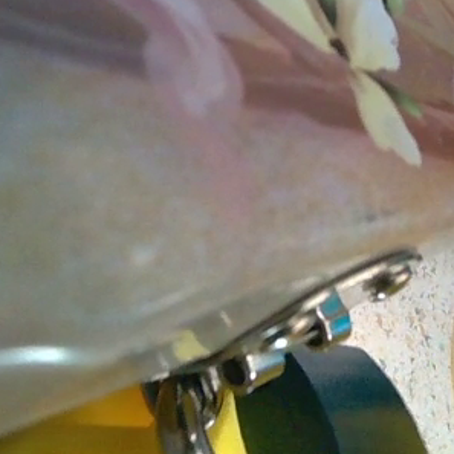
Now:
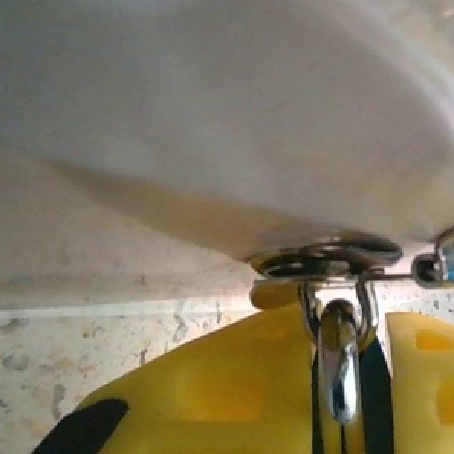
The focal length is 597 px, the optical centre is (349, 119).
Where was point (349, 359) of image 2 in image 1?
moved
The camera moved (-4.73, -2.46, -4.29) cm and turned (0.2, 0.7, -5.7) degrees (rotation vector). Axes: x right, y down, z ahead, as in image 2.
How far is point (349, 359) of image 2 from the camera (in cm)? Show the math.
Match in image 1: it moved, so can't triangulate
Depth ≈ 6.7 cm
